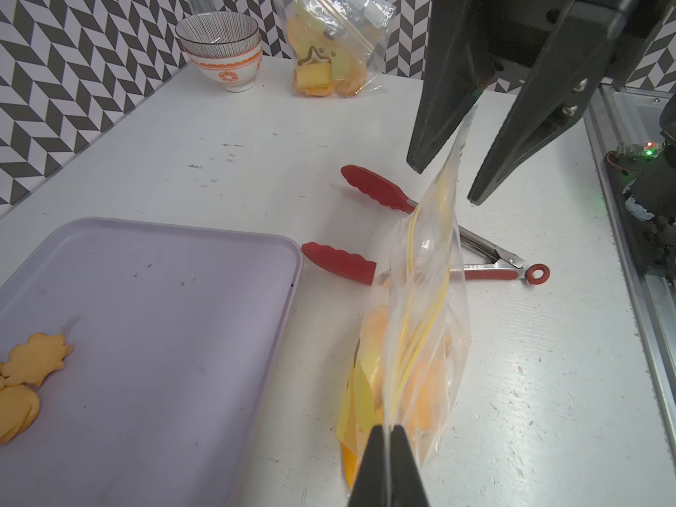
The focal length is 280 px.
Which of point (56, 169) and point (238, 243) is at the front, depth-wise?

point (238, 243)

Is the gap between the camera and point (347, 292) smaller than 700 millimeters? Answer yes or no.

Yes

Estimate how far from the lens the tray at (166, 271) is. Report lengths in mm. Number only.

308

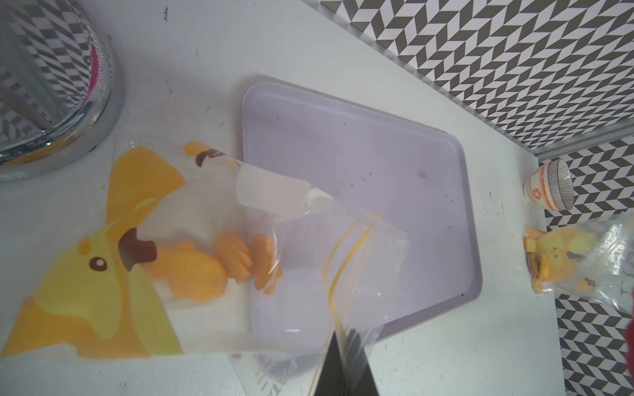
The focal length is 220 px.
Which of point (382, 284) and the small patterned cup at (548, 187) is at the front, depth-wise?

point (382, 284)

Is the gap between the camera and point (302, 66) smaller than 100 millimeters? Answer yes or no.

No

Estimate how far from the lens point (121, 362) is. Report lengths in mm. Number only.

155

